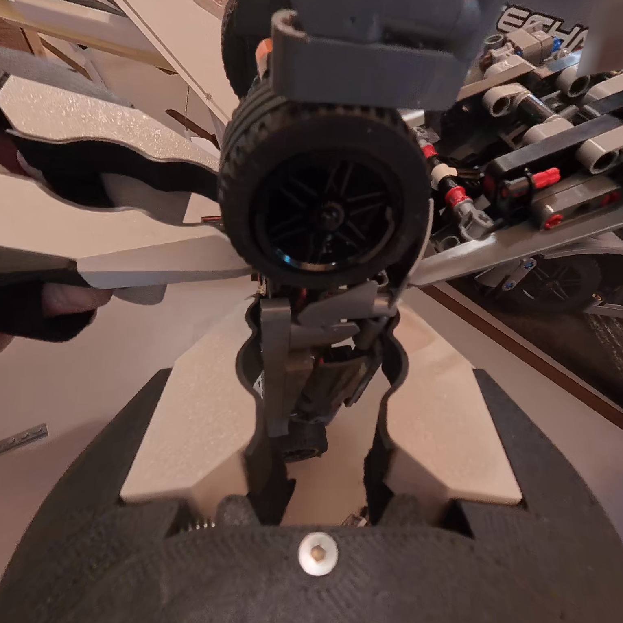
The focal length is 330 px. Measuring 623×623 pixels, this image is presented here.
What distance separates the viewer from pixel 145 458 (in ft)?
0.218

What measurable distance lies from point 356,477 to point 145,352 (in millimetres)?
213

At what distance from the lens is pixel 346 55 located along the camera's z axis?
51 mm

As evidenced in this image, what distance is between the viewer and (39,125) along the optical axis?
0.119 metres

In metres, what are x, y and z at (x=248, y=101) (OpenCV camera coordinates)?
(-0.012, -0.039, 0.064)

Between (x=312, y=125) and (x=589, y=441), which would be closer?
(x=312, y=125)

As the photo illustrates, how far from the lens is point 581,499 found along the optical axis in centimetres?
5.7

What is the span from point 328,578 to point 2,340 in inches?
7.28

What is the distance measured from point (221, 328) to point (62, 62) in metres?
1.067

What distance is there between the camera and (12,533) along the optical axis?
0.205m

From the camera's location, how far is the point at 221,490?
0.212 ft

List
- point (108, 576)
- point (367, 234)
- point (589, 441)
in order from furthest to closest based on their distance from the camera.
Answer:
point (589, 441), point (367, 234), point (108, 576)

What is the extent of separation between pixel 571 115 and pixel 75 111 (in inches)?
6.57

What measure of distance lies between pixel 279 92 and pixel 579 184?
0.085 metres

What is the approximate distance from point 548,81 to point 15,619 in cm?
17.6

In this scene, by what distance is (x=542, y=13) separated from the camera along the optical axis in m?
0.242

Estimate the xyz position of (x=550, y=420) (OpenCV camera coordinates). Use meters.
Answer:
(0.225, 0.104, 0.296)

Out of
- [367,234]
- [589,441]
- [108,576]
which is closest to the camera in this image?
[108,576]

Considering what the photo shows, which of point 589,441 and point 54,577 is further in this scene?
point 589,441

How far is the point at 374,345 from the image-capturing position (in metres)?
0.117

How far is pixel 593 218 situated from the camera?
3.58 inches

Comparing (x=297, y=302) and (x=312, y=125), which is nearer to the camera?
(x=312, y=125)

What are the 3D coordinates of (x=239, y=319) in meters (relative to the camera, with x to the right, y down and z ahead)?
(-0.024, 0.003, 0.112)
